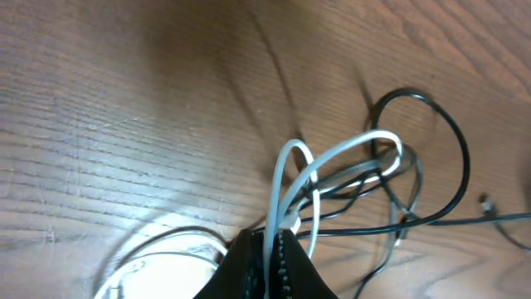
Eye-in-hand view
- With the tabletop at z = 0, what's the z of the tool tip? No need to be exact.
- The drop is 9cm.
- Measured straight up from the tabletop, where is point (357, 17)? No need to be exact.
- It's 0cm up.
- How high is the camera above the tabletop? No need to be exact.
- The camera is at 17cm.
